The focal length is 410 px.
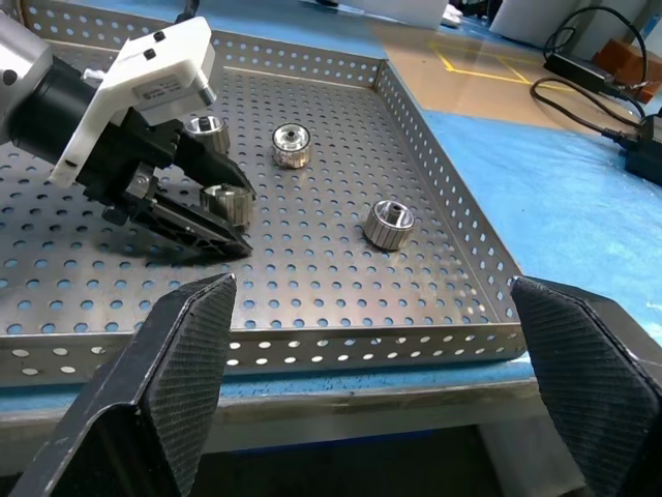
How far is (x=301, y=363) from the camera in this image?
0.215 m

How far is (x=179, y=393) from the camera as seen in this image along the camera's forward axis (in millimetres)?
68

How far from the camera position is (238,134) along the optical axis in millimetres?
379

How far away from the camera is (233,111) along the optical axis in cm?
40.6

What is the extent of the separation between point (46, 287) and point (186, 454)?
0.203m

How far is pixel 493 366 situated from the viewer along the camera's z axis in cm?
25.9

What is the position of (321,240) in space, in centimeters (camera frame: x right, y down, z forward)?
(-0.2, -0.5, 30.1)

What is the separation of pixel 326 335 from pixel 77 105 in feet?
0.557

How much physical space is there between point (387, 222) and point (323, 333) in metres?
0.126

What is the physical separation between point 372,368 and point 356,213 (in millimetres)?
138

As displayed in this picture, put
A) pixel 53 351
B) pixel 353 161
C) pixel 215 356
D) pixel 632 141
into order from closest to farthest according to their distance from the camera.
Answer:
pixel 215 356 < pixel 53 351 < pixel 353 161 < pixel 632 141

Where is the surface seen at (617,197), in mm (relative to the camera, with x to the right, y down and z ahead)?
(338, -58, 459)

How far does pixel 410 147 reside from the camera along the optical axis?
0.422 m

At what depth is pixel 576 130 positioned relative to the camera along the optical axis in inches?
22.82

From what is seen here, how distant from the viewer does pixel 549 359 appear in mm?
86

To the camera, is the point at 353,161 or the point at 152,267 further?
the point at 353,161

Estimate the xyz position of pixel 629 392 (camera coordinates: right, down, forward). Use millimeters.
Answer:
(48, 23, 62)

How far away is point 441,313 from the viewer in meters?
0.273

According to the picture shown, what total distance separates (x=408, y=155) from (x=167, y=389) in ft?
1.277

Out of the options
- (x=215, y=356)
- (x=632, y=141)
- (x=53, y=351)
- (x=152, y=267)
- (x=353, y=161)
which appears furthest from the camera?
(x=632, y=141)

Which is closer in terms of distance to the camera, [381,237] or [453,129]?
[381,237]

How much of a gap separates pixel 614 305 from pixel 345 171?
12.32 inches

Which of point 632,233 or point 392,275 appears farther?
point 632,233
